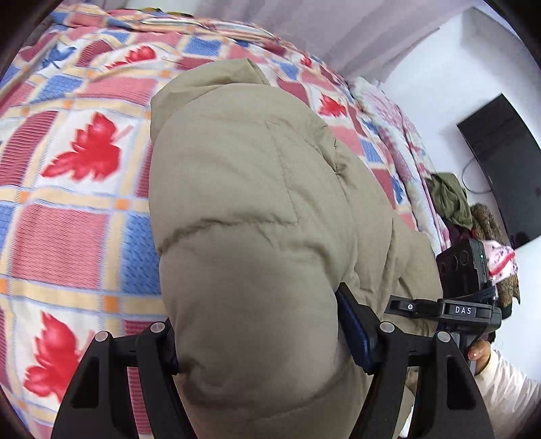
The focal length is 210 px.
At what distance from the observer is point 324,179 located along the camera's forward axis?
0.12 m

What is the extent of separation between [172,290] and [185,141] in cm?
7.7

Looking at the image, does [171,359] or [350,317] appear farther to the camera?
[350,317]

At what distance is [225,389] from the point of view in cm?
6.7

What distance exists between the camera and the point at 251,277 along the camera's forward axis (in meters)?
0.08

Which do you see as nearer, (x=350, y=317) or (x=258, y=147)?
(x=350, y=317)

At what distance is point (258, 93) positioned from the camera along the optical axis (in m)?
0.13

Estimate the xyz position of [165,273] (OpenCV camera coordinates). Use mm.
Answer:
(-51, 20, 89)

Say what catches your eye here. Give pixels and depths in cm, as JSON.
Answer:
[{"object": "khaki puffer jacket", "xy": [250, 209], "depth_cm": 8.9}]

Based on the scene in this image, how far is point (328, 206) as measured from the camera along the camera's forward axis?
109mm

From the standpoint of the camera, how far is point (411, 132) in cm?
78.3

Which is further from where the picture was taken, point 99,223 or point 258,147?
point 99,223

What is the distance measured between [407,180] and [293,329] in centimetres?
82.6

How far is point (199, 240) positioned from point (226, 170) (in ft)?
0.12

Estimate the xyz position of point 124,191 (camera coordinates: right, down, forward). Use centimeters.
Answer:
(-20.0, -5.4, 22.7)

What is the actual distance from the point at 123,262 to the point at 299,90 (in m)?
0.62

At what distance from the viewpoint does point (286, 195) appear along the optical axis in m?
0.10

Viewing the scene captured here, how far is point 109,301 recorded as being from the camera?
165 millimetres
